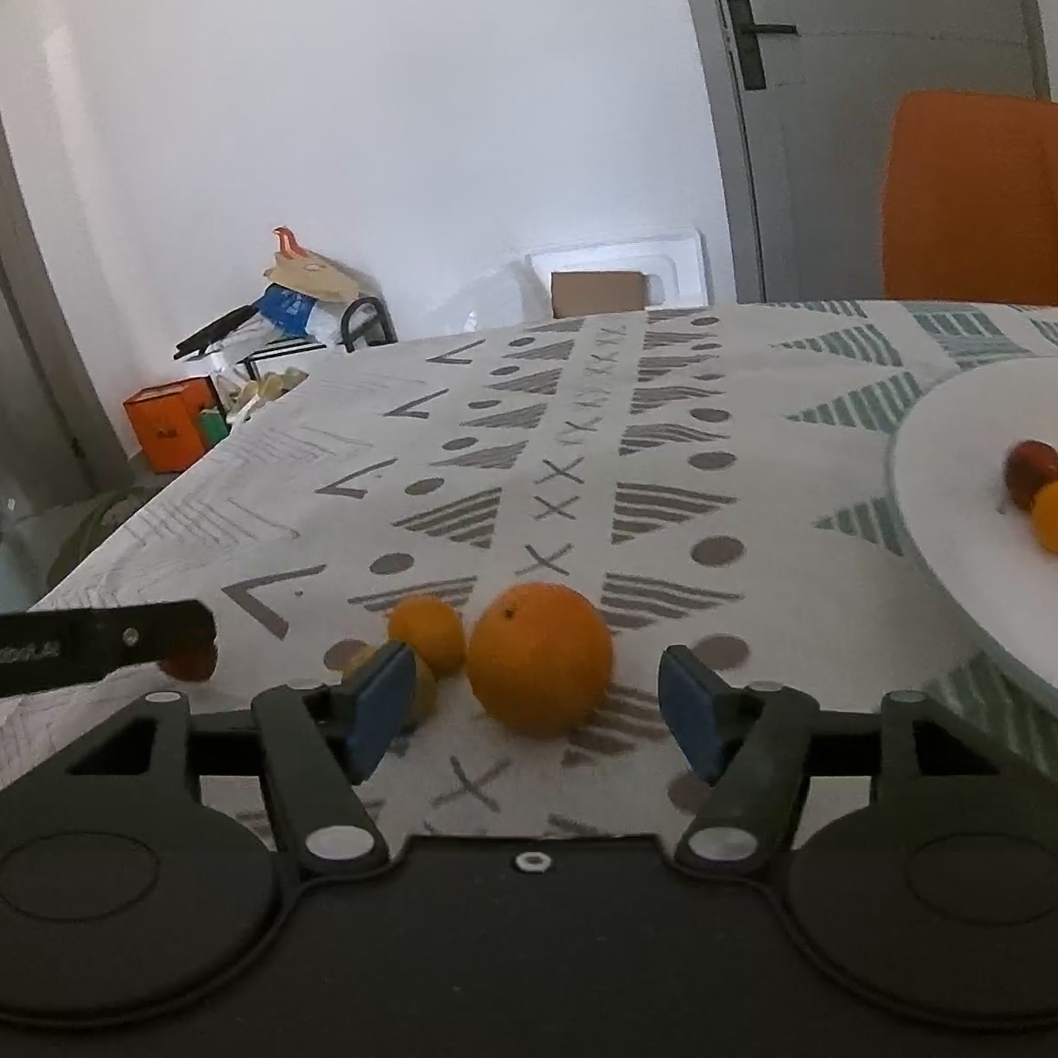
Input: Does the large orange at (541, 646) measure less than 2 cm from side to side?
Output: No.
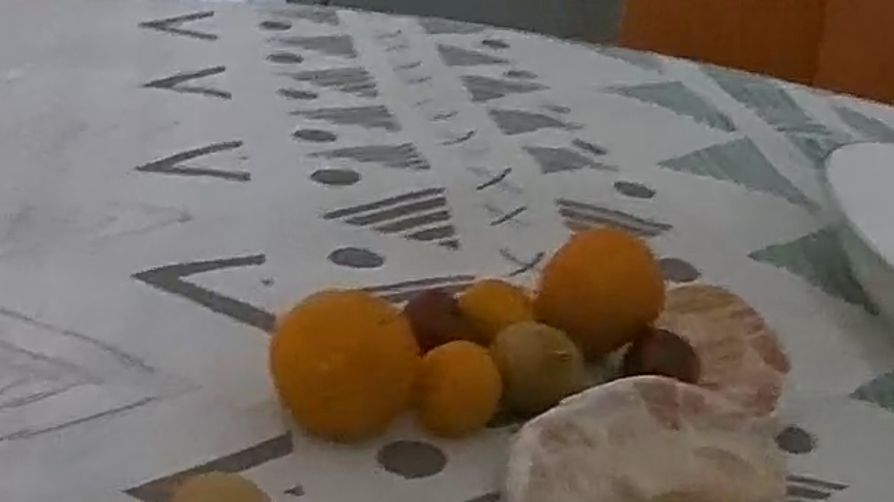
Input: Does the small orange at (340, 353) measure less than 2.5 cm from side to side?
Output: No.
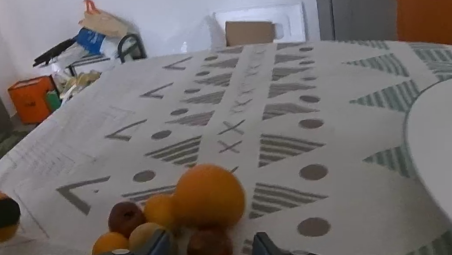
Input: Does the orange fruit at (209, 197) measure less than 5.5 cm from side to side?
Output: Yes.
